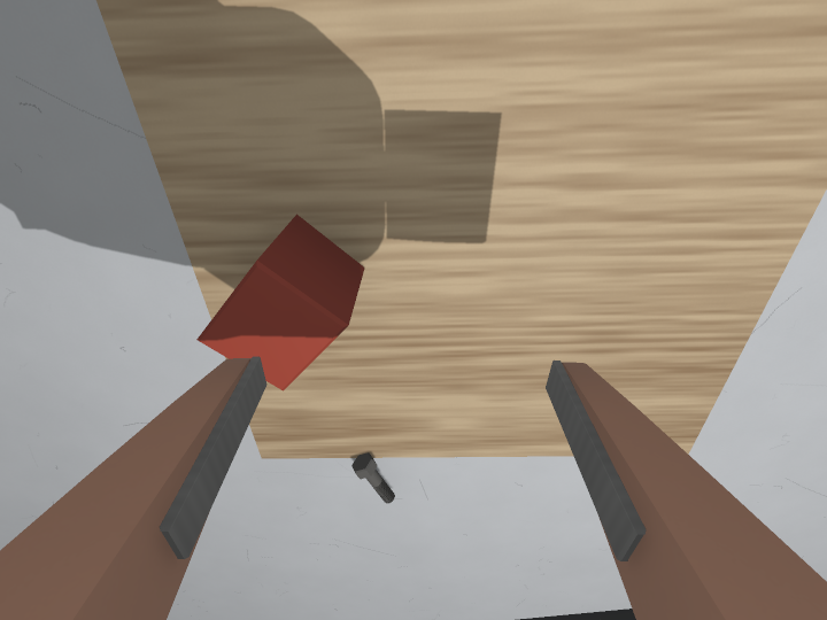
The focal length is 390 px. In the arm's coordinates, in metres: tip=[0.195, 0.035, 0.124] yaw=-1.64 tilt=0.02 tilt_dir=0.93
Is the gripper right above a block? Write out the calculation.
Block: pixel (288, 304)
Where the gripper would land: (412, 251)
Offset right in the image ≈ -0.038 m
Offset up in the image ≈ 0.000 m
Image right, in the arm's axes = (cos(yaw), sin(yaw)) = (cos(-1.64), sin(-1.64)) = (-0.069, -0.998)
Image up, in the arm's axes = (-sin(yaw), cos(yaw)) = (0.998, -0.069)
Move = offset right × image right + offset up × image up = -0.038 × (-0.069, -0.998) + 0.000 × (0.998, -0.069) = (0.003, 0.038) m
Goal = tip + move = (0.195, 0.035) + (0.003, 0.038) = (0.198, 0.073) m
Distance to move = √(0.003² + 0.038²) = 0.038 m
Lined up (within 0.02 m)? 0.038 ≥ 0.02, so no
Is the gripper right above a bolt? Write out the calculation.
Bolt: pixel (368, 471)
Where the gripper would land: (412, 251)
Offset right in the image ≈ -0.023 m
Offset up in the image ≈ -0.132 m
Image right, in the arm's axes = (cos(yaw), sin(yaw)) = (cos(-1.64), sin(-1.64)) = (-0.069, -0.998)
Image up, in the arm's axes = (-sin(yaw), cos(yaw)) = (0.998, -0.069)
Move = offset right × image right + offset up × image up = -0.023 × (-0.069, -0.998) + (-0.132) × (0.998, -0.069) = (-0.130, 0.032) m
Goal = tip + move = (0.195, 0.035) + (-0.130, 0.032) = (0.065, 0.067) m
Distance to move = √((-0.130)² + 0.032²) = 0.134 m
Lined up (within 0.02 m)? 0.134 ≥ 0.02, so no
